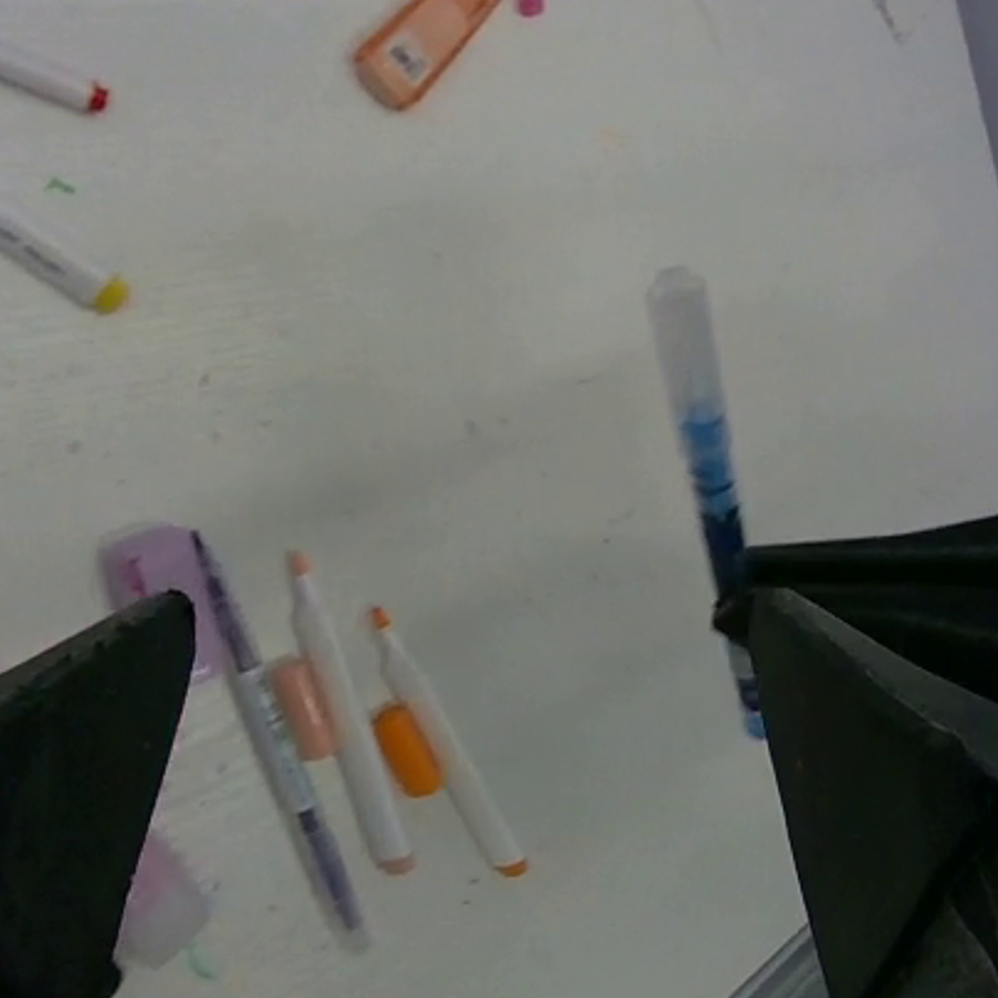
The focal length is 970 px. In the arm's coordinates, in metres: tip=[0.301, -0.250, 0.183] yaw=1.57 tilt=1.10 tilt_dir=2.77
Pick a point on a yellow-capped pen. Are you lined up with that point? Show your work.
Yellow-capped pen: pixel (85, 277)
Going straight down, the gripper lands at: (162, 595)
Error right in the image ≈ -0.030 m
Error up in the image ≈ 0.090 m
Image right, in the arm's axes = (cos(yaw), sin(yaw)) = (cos(1.57), sin(1.57)) = (0.001, 1.000)
Image up, in the arm's axes = (-sin(yaw), cos(yaw)) = (-1.000, 0.001)
Move = error right * image right + error up * image up = -0.030 * (0.001, 1.000) + 0.090 * (-1.000, 0.001) = (-0.090, -0.030) m
Target = tip + move = (0.301, -0.250) + (-0.090, -0.030) = (0.211, -0.280) m
Length of the move = sqrt((-0.090)^2 + (-0.030)^2) = 0.095 m
Lined up (within 0.02 m)? 0.095 >= 0.02, so no
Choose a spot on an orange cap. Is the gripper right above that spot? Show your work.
Orange cap: pixel (403, 742)
Going straight down, the gripper lands at: (162, 595)
Error right in the image ≈ 0.080 m
Error up in the image ≈ -0.049 m
Image right, in the arm's axes = (cos(yaw), sin(yaw)) = (cos(1.57), sin(1.57)) = (0.001, 1.000)
Image up, in the arm's axes = (-sin(yaw), cos(yaw)) = (-1.000, 0.001)
Move = error right * image right + error up * image up = 0.080 * (0.001, 1.000) + (-0.049) * (-1.000, 0.001) = (0.049, 0.080) m
Target = tip + move = (0.301, -0.250) + (0.049, 0.080) = (0.350, -0.170) m
Length of the move = sqrt(0.049^2 + 0.080^2) = 0.094 m
Lined up (within 0.02 m)? 0.094 >= 0.02, so no
